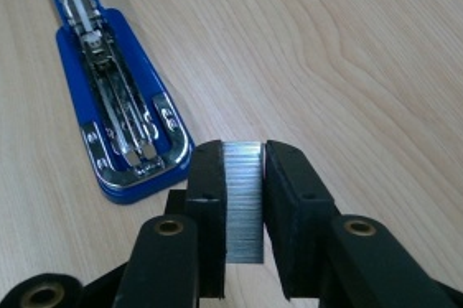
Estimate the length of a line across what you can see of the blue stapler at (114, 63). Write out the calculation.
True size ≈ 5.1 cm
Edge pixels: (67, 84), (143, 51)
Apparent size = √((143 − 67)² + (84 − 51)²) = 83 px
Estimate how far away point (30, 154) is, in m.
0.213
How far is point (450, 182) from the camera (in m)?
0.194
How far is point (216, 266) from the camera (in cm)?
7.9
